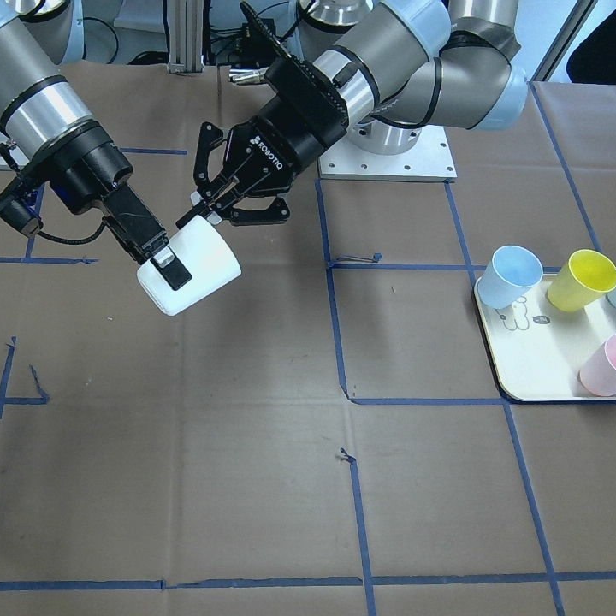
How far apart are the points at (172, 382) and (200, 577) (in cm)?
26.5
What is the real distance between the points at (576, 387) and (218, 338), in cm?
54.0
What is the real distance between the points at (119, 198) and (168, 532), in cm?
45.4
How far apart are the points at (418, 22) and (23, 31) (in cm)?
37.1
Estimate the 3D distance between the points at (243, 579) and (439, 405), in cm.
37.2
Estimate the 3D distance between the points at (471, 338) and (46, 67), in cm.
72.0
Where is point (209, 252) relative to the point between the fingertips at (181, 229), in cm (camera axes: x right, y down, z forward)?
2.9, 2.7, -3.4
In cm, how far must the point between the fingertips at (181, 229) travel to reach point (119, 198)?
9.9
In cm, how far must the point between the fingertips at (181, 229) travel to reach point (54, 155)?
14.0
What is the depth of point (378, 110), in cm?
68.8
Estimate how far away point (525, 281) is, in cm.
91.9
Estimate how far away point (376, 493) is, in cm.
80.3
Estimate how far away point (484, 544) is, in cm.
77.5
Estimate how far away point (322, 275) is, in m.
0.98
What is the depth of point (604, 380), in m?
0.85
